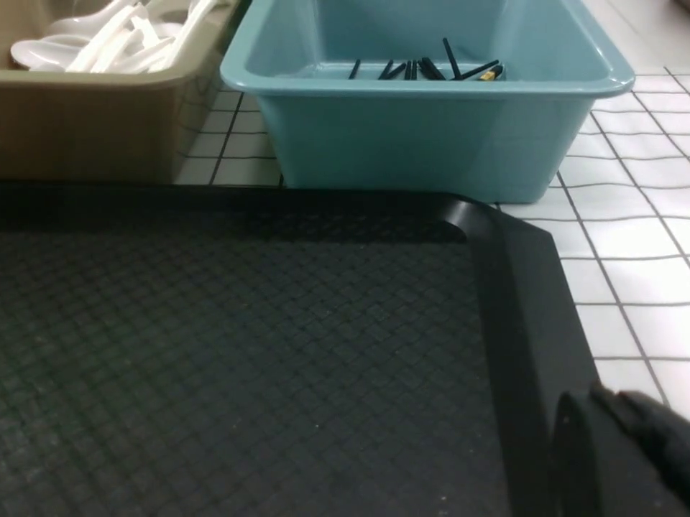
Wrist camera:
distance camera the white gridded tabletop at pixel (682,252)
I need it in cm. Use a full sentence.
From where the picture was taken, the white gridded tabletop at pixel (682,252) is about 38.1 cm away.
Which is further off, the surface at (445,218) or the surface at (375,51)? Use a full sentence.
Of the surface at (445,218) and the surface at (375,51), the more remote from the camera is the surface at (375,51).
Of the surface at (311,431) and the surface at (362,127), which has the smaller depth? Use a full sentence.
Comparing how far the surface at (311,431) and the surface at (362,127) are from the camera, the nearer is the surface at (311,431).
